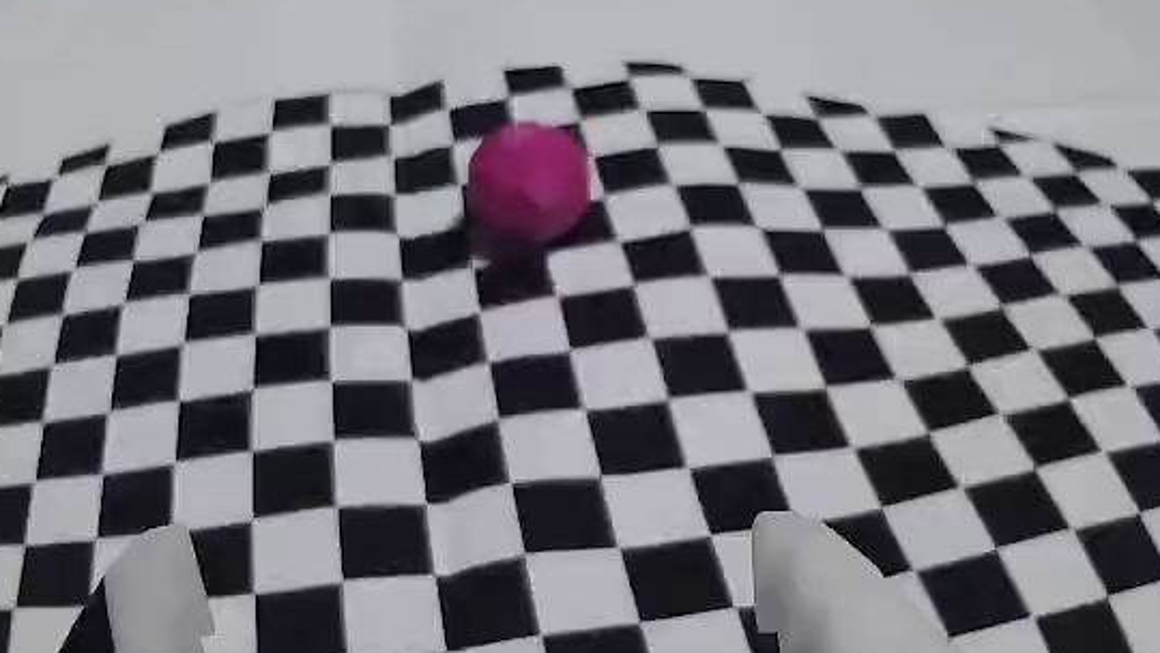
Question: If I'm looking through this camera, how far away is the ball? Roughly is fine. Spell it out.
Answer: Thirty centimetres.

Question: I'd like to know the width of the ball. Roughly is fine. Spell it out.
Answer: Three centimetres.

